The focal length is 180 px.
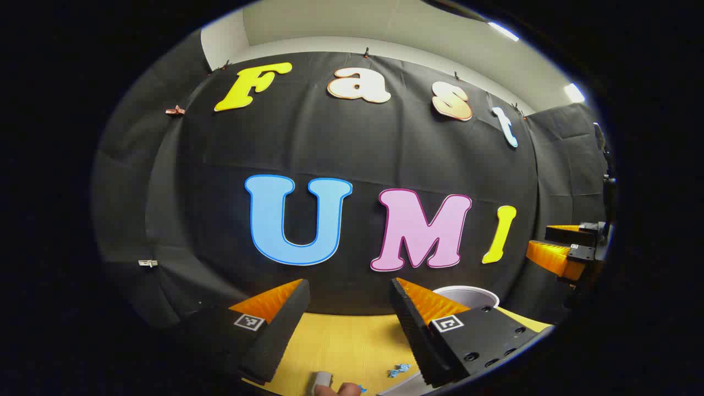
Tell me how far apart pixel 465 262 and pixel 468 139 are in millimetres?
521

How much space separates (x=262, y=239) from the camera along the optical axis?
0.473 m

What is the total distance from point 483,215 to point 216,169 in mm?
962

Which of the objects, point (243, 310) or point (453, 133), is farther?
point (453, 133)

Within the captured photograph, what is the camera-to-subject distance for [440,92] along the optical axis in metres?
0.492

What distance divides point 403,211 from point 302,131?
404 mm

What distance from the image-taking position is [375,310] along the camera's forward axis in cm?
56.7

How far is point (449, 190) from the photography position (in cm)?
51.1

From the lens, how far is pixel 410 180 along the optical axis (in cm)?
50.0

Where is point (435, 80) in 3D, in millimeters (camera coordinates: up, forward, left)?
(571, 493, -346)

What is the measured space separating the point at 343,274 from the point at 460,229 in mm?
431

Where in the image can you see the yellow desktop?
(346, 347)

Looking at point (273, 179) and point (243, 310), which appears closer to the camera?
point (243, 310)

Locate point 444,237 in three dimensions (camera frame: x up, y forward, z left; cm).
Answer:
(-13.5, 51.9, -31.2)

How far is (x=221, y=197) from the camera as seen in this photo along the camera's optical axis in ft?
1.482

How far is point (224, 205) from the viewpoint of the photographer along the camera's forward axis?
17.87 inches

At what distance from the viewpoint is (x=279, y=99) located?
1.494ft
